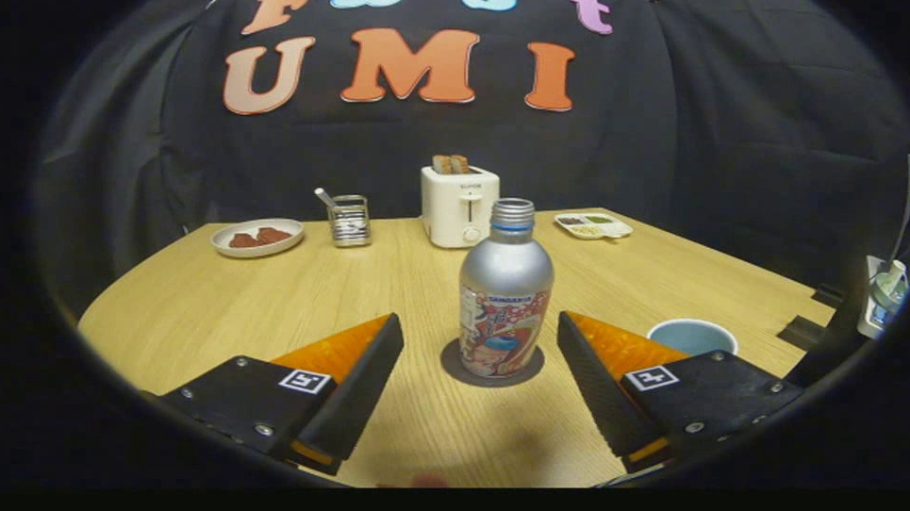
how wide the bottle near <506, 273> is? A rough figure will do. 6 cm
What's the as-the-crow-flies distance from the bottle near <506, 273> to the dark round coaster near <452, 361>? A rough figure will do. 13 cm
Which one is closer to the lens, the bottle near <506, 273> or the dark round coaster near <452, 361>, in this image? The bottle
